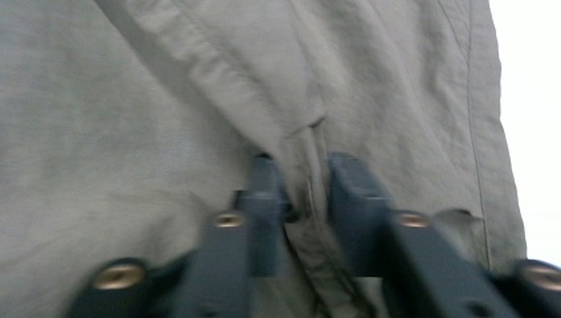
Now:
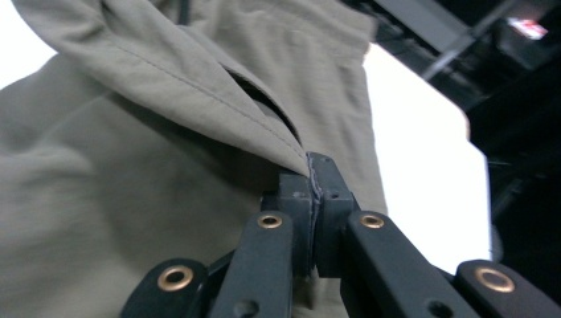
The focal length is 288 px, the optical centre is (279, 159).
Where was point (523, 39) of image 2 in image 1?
out of view
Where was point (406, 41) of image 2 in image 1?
out of view
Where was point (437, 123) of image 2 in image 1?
out of view
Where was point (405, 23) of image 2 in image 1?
out of view
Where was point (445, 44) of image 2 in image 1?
out of view
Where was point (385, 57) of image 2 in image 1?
out of view
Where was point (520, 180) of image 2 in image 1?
out of view
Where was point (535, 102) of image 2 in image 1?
out of view
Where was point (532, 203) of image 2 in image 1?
out of view
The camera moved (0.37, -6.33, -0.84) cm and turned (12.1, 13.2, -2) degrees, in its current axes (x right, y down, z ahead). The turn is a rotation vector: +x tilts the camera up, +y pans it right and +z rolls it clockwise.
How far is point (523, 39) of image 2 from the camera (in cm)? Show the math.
Match in image 1: out of view, so can't triangulate
Depth ≈ 151.5 cm
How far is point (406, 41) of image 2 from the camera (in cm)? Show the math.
Match in image 1: out of view, so can't triangulate
Depth ≈ 164.7 cm
